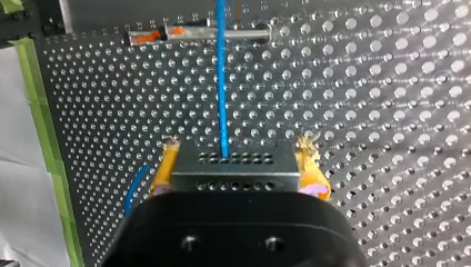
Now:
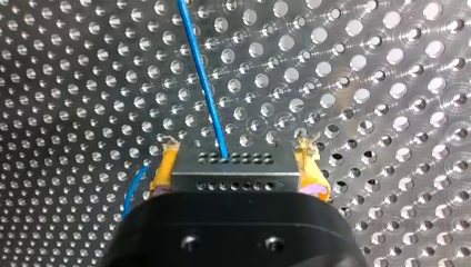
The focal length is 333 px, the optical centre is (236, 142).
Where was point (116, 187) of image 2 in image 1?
hidden
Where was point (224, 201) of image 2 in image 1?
on the gripper
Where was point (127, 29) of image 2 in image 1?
[199, 122]
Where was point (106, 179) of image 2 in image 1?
hidden
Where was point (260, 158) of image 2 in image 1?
on the gripper
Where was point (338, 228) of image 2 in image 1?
on the gripper
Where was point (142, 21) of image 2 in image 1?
[210, 121]
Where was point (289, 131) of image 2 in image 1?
hidden
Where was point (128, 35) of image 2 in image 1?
[199, 125]
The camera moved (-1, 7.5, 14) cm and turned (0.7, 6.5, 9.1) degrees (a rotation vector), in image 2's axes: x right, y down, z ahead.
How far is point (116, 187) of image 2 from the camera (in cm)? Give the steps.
Match in image 1: hidden, so can't triangulate
Depth ≈ 30.3 cm
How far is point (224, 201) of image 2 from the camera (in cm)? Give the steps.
Match in image 1: it moves with the camera, so can't triangulate
Depth ≈ 8.6 cm
